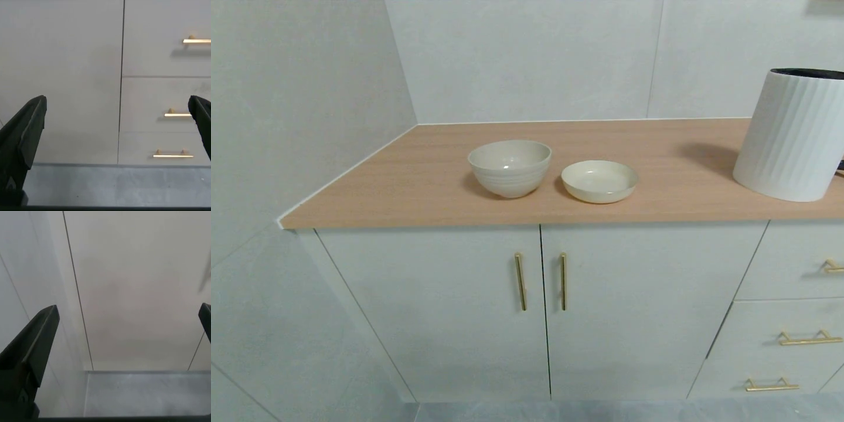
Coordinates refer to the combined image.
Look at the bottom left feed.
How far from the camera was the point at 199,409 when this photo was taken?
0.714 meters

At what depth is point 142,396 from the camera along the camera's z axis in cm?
76.0

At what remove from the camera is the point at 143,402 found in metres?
0.743

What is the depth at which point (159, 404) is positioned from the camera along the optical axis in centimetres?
73.6

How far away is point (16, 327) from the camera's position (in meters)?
0.277

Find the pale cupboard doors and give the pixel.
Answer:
(134,287)
